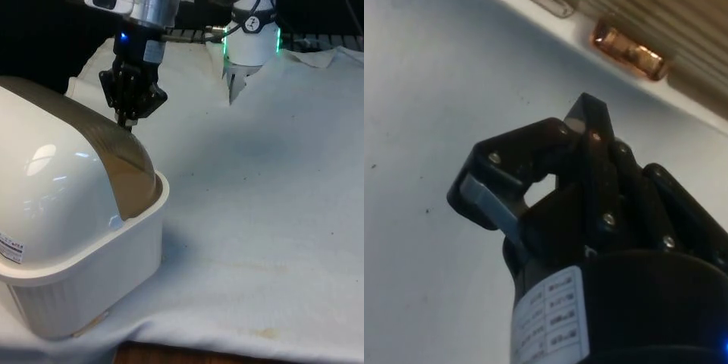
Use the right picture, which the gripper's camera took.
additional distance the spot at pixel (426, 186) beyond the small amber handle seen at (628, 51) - 6 inches.
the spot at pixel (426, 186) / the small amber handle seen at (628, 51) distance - 8 inches.
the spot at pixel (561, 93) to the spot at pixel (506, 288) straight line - 7 inches.
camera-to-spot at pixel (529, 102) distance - 15 inches.
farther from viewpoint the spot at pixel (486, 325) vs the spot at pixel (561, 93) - The spot at pixel (486, 325).
